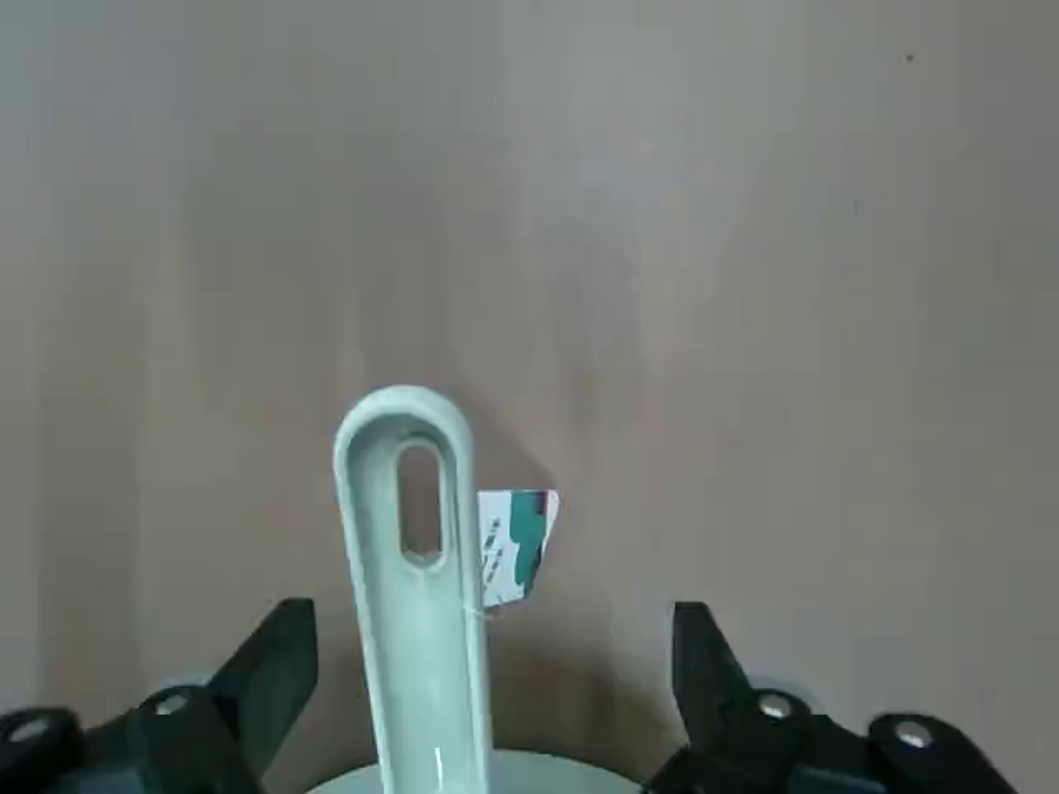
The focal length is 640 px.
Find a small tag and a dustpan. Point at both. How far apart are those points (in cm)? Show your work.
Small tag: pixel (517, 520), depth ≈ 22.9 cm
Dustpan: pixel (417, 602), depth ≈ 18.3 cm
Difference across the image ≈ 3.1 cm
Depth difference = 22.9 − 18.3 = 4.6 cm
Straight-line distance = √(difference across the image² + depth difference²) = √(3.1² + 4.6²) = 5.5 cm
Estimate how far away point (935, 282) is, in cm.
23.4
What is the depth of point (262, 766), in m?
0.116
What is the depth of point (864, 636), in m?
0.238
